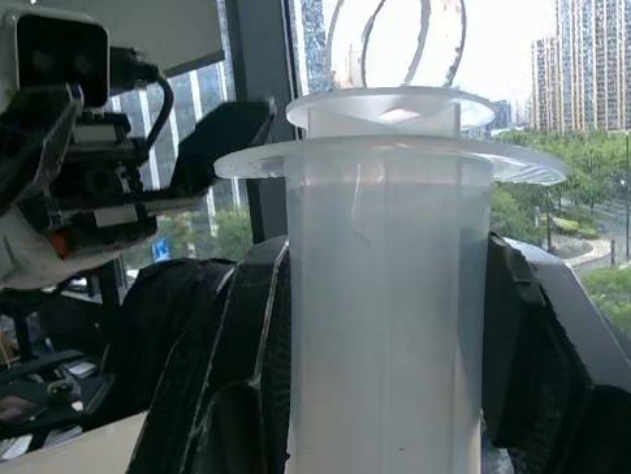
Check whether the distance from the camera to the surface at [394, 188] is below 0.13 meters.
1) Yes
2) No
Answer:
1)
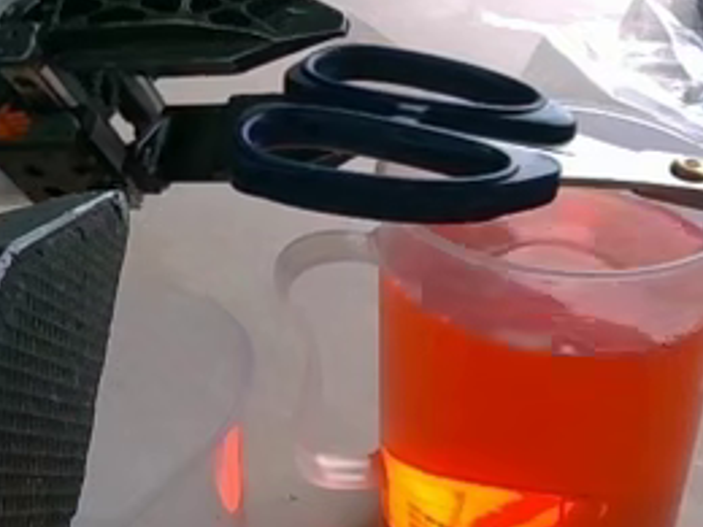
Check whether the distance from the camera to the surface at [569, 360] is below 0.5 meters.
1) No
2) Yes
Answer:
2)
